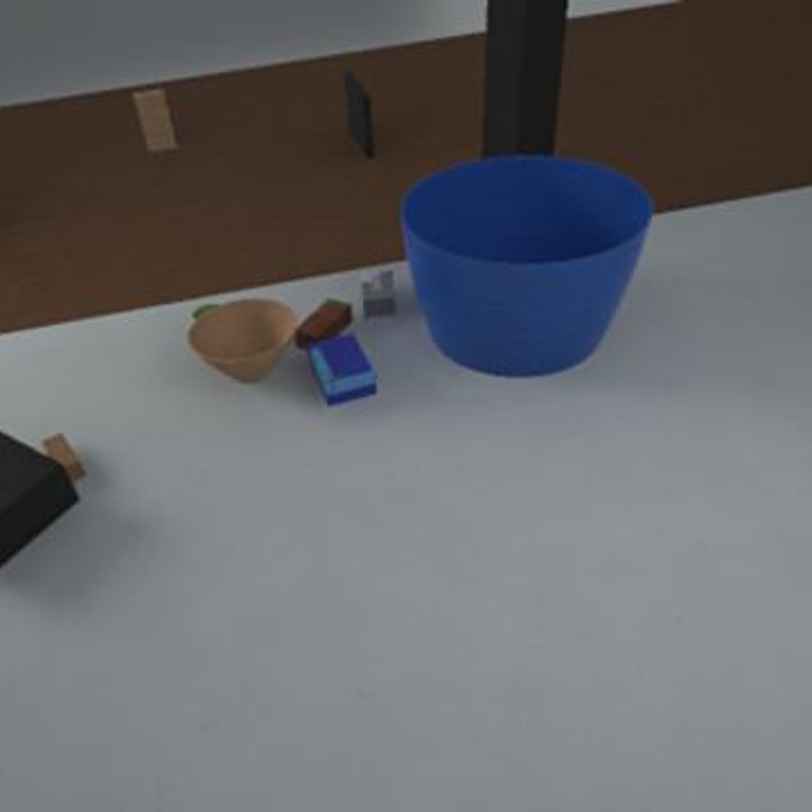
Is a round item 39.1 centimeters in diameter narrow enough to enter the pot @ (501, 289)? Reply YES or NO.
NO
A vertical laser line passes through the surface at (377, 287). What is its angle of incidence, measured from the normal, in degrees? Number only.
1
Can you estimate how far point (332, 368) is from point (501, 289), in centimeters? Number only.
19.1
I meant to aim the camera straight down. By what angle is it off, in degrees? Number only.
49
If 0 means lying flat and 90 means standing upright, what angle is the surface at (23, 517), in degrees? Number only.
90
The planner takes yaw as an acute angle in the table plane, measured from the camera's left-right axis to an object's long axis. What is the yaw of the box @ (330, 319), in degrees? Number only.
62
